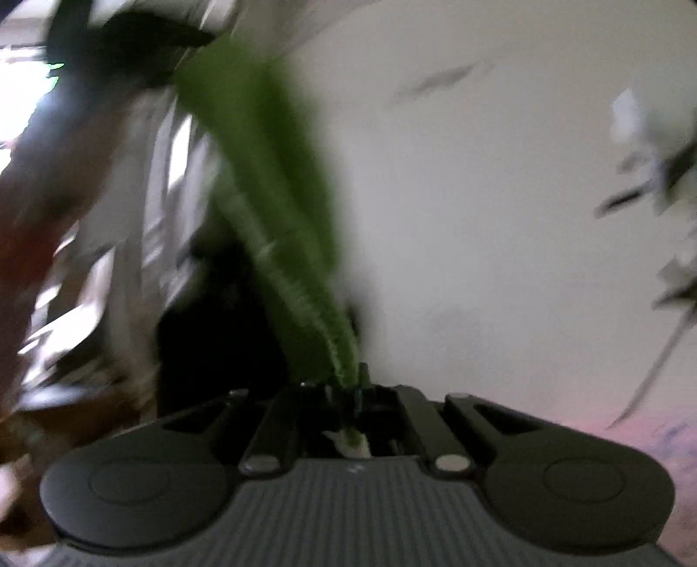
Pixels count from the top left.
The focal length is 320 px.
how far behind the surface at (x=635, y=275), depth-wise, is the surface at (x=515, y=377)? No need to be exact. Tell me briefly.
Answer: Roughly 0.16 meters farther from the camera.
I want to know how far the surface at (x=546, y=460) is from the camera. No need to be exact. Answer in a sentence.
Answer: The depth is 0.05 meters.
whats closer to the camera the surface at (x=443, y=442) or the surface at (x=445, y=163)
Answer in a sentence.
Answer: It looks like the surface at (x=443, y=442) is nearer.
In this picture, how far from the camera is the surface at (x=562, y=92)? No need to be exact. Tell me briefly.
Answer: About 0.45 meters from the camera.
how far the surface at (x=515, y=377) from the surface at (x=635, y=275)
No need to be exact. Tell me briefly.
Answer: Just about 0.31 meters.
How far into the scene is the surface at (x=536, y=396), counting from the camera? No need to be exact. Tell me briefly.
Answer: About 0.55 meters.
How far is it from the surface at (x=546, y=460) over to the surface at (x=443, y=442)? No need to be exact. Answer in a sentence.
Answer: It comes to 0.02 meters.
